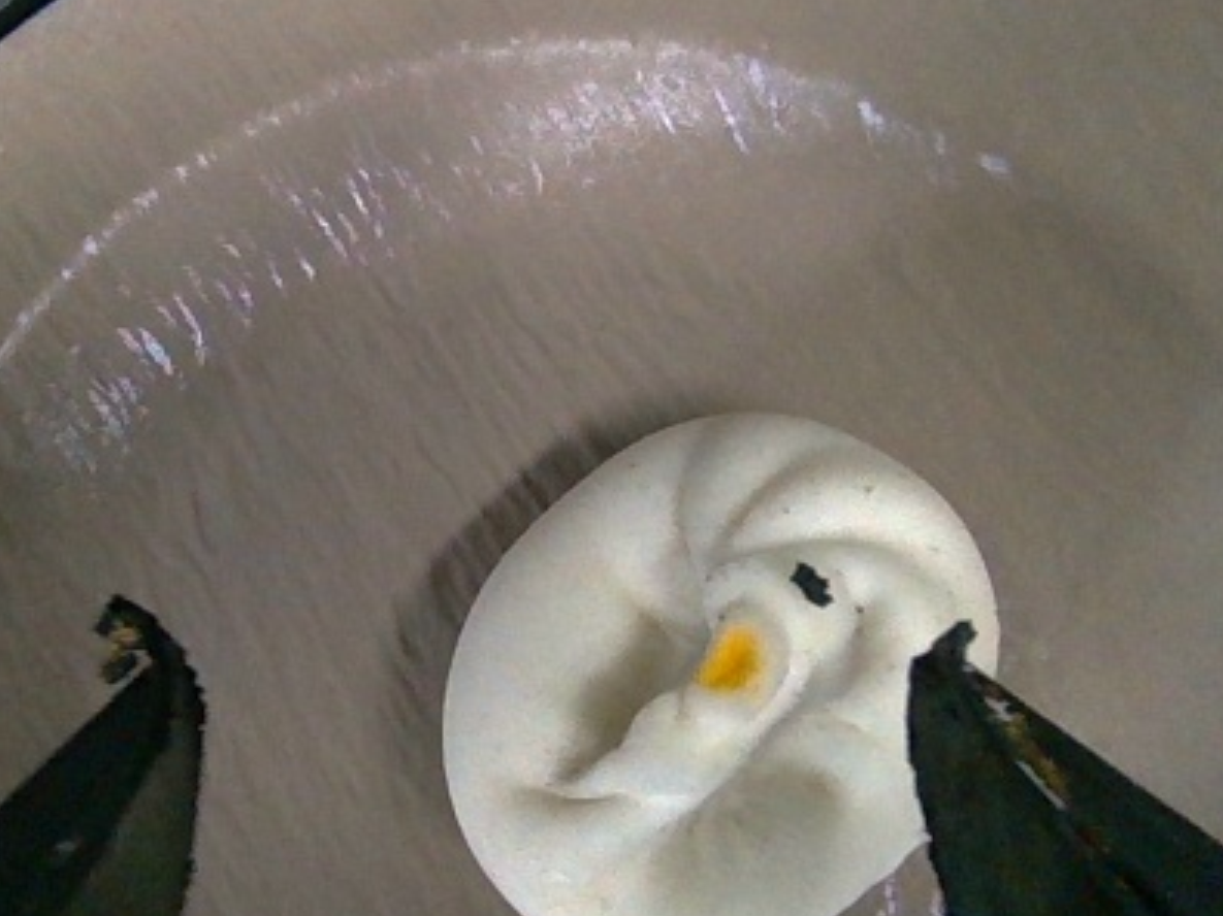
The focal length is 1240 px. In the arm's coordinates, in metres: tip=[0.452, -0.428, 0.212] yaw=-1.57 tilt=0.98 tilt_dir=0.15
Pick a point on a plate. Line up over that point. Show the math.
Plate: at (503, 137)
Going straight down, the gripper lands at: (568, 753)
Error right in the image: about -0.006 m
Error up in the image: about 0.081 m
Image right, in the arm's axes = (cos(yaw), sin(yaw)) = (cos(-1.57), sin(-1.57)) = (0.001, -1.000)
Image up, in the arm's axes = (-sin(yaw), cos(yaw)) = (1.000, 0.001)
Move = error right * image right + error up * image up = -0.006 * (0.001, -1.000) + 0.081 * (1.000, 0.001) = (0.081, 0.006) m
Goal = tip + move = (0.452, -0.428) + (0.081, 0.006) = (0.533, -0.422) m
Length of the move = sqrt(0.081^2 + 0.006^2) = 0.081 m
Lined up before the move (within 0.02 m)? 0.081 >= 0.02, so no
